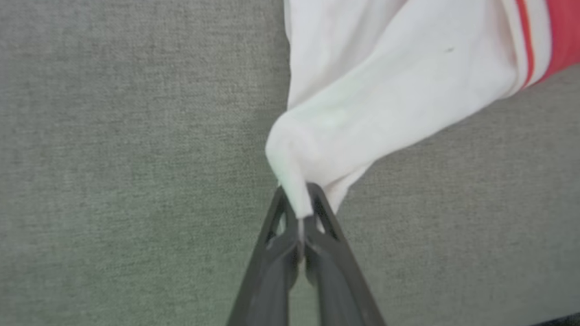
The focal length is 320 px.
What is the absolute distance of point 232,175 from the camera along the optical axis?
13.7 cm

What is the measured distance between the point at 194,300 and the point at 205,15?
122mm

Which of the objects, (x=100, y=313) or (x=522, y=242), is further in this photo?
(x=522, y=242)

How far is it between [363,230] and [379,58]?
8.1 cm

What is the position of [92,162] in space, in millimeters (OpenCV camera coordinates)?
(-78, 0, 128)

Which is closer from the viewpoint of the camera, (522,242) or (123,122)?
(123,122)

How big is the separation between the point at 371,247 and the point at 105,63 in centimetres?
14.4

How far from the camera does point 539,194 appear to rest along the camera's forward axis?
171 mm

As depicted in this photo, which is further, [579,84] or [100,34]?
[579,84]

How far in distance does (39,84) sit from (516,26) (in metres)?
0.212

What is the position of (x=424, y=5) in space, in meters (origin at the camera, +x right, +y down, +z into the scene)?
(0.058, -0.068, 0.131)

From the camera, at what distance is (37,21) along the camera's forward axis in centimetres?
12.8

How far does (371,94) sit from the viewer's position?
0.425ft

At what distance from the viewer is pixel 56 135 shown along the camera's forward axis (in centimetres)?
12.6

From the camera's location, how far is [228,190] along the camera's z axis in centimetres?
13.8

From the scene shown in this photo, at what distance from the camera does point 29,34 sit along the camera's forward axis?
0.127 m

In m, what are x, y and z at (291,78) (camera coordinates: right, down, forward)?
(0.000, -0.037, 0.137)

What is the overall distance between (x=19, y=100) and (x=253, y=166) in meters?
0.096

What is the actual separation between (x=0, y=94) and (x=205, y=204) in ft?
0.301

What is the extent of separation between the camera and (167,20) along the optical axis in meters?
0.133

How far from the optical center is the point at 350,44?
0.136 meters
